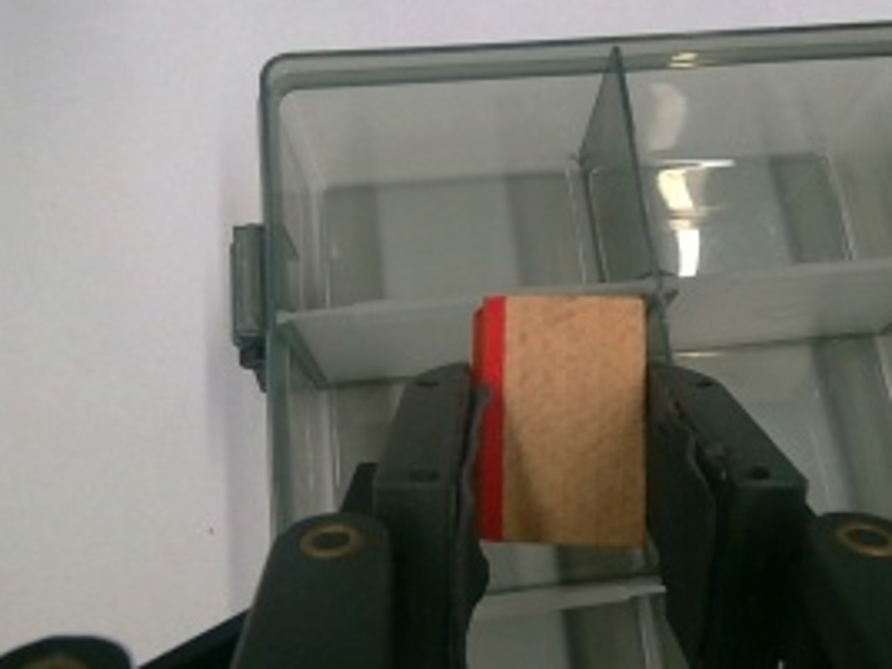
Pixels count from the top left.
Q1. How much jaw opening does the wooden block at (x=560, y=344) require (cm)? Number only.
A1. 1.9

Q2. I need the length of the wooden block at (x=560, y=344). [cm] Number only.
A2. 3.0

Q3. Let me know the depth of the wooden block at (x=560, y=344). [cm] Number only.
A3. 8.8

